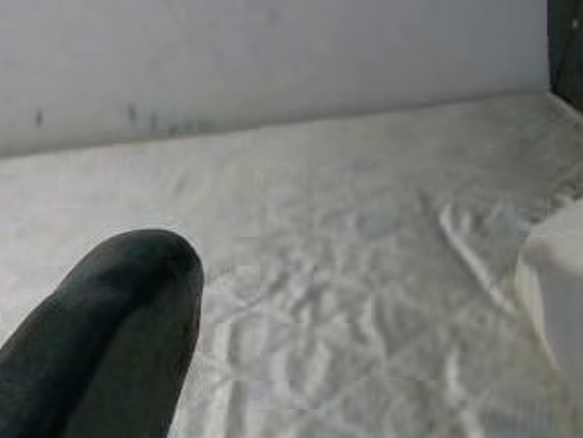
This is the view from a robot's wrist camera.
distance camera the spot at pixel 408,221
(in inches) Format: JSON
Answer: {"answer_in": 37.3}
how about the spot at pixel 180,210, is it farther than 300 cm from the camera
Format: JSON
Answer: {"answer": false}
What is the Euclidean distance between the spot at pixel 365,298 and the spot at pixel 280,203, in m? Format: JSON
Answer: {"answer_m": 0.324}
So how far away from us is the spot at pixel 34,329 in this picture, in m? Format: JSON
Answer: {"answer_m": 0.077}
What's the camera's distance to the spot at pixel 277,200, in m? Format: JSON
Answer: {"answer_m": 1.081}
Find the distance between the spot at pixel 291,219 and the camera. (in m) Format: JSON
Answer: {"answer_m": 1.008}
